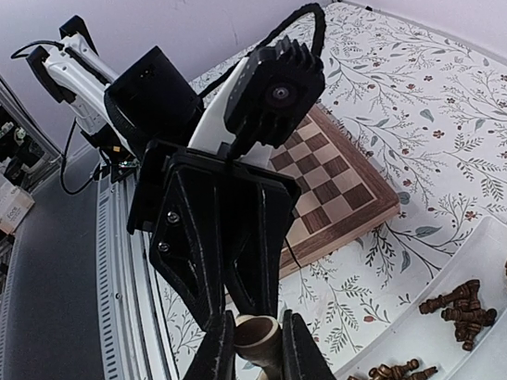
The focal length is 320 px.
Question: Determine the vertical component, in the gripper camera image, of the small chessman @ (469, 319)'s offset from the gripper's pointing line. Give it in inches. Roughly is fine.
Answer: down 6

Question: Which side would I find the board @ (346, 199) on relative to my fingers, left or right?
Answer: right

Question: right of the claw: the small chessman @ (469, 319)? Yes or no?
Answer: Yes

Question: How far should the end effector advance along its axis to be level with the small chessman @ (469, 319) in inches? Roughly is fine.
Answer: 3

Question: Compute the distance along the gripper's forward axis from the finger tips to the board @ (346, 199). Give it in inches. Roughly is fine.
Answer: 10

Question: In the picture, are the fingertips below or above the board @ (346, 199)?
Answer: Below

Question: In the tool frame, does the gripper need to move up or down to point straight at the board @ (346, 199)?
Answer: down

